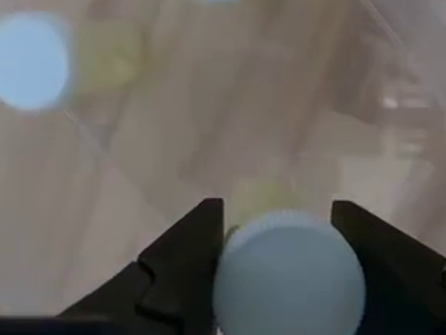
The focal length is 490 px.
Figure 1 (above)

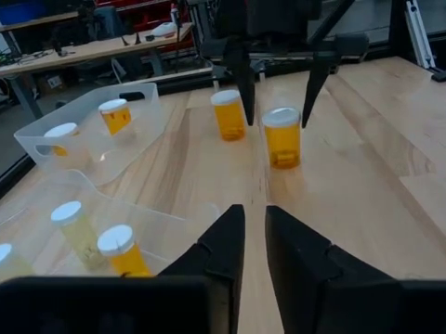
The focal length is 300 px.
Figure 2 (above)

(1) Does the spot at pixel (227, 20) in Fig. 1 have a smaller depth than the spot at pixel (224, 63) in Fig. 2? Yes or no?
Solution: Yes
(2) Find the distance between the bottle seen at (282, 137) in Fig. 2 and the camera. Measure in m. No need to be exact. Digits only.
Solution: 0.35
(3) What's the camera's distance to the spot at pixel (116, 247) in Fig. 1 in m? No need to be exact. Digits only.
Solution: 0.22
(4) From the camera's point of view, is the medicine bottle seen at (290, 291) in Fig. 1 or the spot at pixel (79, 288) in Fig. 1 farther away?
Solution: spot at pixel (79, 288) in Fig. 1
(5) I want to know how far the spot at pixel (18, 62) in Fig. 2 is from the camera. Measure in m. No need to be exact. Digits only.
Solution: 2.51
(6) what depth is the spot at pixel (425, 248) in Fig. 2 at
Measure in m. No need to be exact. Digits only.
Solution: 0.24
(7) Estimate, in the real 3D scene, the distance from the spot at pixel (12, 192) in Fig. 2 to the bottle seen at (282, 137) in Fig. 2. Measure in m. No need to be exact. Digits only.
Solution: 0.41
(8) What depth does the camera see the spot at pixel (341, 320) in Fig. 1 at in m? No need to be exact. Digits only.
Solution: 0.08
